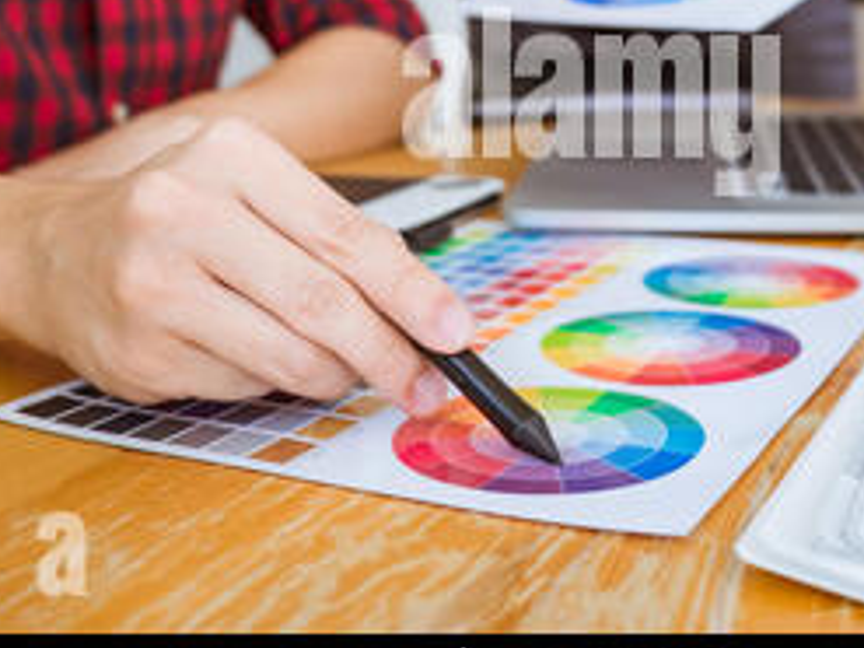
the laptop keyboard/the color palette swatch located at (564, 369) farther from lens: The laptop keyboard.
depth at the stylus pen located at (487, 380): 49.9 centimeters.
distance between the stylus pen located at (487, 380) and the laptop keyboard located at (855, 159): 36.2 centimeters.
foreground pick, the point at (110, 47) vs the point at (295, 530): The point at (295, 530).
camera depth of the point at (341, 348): 50.5 centimeters.
